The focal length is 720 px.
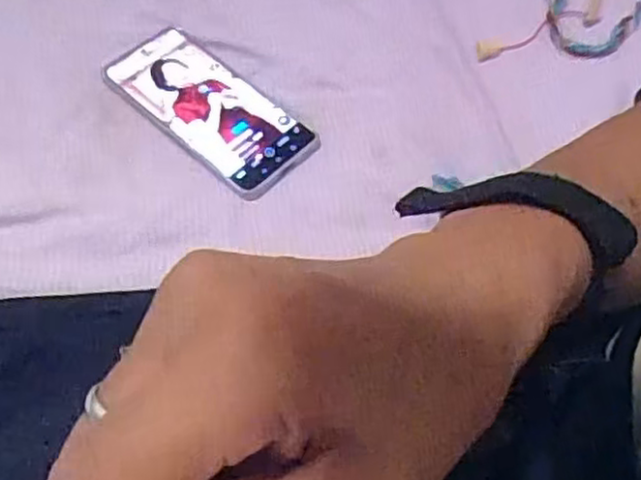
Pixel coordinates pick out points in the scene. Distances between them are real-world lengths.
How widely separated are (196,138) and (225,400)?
0.415 m

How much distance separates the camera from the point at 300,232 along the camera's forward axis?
50.0cm

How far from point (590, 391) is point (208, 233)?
27.7 cm

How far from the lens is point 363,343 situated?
0.476 ft

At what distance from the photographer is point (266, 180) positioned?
0.515m

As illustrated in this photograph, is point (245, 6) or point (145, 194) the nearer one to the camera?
point (145, 194)

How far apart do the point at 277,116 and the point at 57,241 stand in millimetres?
181

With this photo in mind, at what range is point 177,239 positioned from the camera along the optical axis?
1.586 feet

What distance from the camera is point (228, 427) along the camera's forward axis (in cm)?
13.2

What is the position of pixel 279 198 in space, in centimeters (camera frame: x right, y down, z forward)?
(-2.9, -2.9, 51.2)

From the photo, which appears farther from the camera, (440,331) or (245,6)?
(245,6)

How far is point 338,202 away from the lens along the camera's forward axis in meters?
0.514

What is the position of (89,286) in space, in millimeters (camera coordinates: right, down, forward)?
(-149, 30, 468)

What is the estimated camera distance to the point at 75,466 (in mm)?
135

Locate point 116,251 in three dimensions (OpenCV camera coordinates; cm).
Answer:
(-13.4, 0.7, 47.5)

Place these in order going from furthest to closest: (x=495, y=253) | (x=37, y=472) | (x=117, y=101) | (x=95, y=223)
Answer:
(x=117, y=101)
(x=95, y=223)
(x=37, y=472)
(x=495, y=253)

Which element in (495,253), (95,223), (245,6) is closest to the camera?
(495,253)

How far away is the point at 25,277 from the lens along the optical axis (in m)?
0.464

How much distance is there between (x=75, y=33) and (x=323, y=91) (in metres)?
0.201

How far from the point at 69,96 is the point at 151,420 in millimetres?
460

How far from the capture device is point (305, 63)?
1.874ft

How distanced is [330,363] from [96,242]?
369 mm

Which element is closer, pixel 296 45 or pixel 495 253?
pixel 495 253
